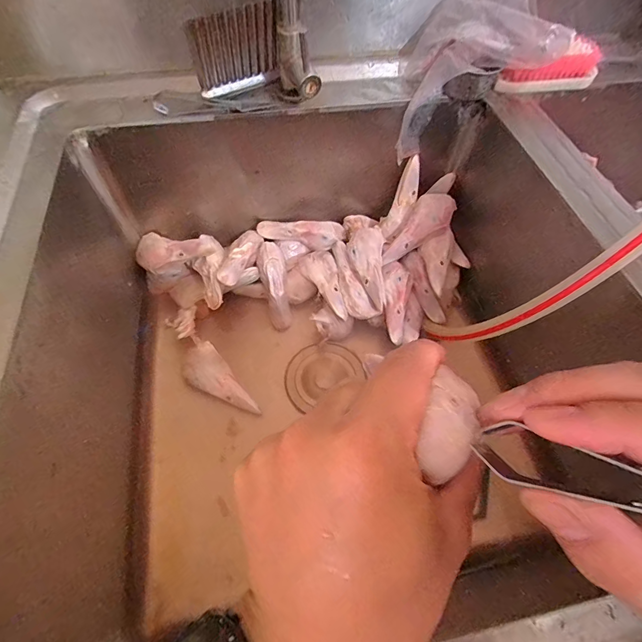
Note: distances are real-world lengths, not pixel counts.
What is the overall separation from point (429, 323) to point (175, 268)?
39.3 cm

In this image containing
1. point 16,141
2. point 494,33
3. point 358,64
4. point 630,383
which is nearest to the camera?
point 630,383

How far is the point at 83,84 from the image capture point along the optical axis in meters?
0.449

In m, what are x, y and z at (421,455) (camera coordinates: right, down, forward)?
(0.039, 0.052, 0.144)

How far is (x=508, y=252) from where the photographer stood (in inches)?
19.44

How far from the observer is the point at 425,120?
0.488m

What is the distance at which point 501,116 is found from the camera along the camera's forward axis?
46.0 cm

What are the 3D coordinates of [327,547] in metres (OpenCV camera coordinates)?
(0.002, 0.075, 0.123)

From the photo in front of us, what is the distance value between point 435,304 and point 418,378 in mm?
410

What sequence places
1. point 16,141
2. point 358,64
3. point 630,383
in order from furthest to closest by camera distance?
1. point 358,64
2. point 16,141
3. point 630,383

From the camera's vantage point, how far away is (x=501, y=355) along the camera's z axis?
506mm

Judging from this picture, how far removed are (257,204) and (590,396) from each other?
52.2cm

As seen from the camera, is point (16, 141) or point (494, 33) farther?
point (494, 33)

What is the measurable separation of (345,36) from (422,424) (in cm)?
51.3

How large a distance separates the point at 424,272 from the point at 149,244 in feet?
1.329

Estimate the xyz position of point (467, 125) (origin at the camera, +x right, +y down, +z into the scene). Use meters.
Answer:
(0.199, -0.265, 0.503)

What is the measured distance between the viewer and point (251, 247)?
21.57 inches

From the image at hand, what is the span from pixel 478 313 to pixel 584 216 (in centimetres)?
22.5

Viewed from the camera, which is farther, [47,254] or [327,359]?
[327,359]

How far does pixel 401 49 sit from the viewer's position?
48.2 centimetres

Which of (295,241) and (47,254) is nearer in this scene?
(47,254)

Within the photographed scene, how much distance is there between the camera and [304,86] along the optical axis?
1.325 feet

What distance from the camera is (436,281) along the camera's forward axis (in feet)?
1.711
